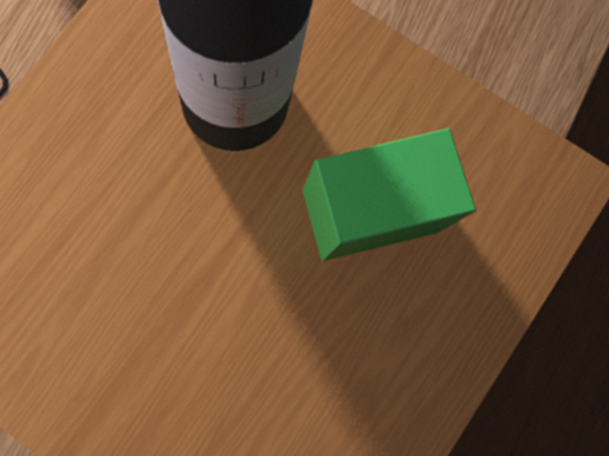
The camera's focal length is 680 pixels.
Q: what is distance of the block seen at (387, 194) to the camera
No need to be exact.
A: 31 cm
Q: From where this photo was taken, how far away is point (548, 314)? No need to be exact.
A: 171 cm
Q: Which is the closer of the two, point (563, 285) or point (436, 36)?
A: point (436, 36)
